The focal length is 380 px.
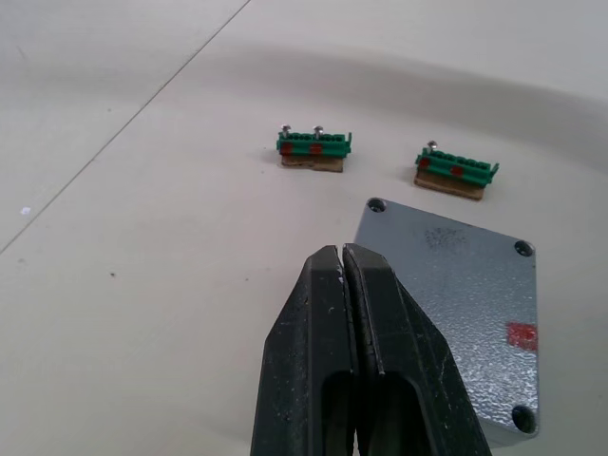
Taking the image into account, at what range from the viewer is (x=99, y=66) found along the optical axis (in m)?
0.303

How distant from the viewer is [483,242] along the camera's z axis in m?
0.148

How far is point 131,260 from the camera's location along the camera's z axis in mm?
195

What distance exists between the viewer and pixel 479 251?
0.478 ft

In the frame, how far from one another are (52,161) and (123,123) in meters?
0.053

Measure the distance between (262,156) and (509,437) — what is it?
7.75 inches

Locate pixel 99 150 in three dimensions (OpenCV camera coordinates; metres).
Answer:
(-0.137, -0.048, 0.245)

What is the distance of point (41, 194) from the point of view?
22.0cm

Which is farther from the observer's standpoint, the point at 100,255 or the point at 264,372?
the point at 100,255

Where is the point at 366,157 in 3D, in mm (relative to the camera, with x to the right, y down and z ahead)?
(41, -45, 253)

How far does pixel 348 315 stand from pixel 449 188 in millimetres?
188

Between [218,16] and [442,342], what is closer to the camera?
[442,342]

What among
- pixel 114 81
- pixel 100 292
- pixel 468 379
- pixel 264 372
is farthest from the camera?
pixel 114 81

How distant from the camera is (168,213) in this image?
215mm

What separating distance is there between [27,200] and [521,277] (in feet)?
0.850

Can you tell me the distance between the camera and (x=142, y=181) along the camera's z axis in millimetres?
229

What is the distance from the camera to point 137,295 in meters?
0.183

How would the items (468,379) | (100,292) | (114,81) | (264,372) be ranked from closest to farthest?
(264,372) < (468,379) < (100,292) < (114,81)

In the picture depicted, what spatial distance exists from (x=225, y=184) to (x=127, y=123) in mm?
96

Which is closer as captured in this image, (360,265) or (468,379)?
(360,265)

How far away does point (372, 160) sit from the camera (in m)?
0.251

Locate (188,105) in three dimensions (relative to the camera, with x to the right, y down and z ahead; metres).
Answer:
(-0.087, -0.088, 0.278)

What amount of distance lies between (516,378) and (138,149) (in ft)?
0.793
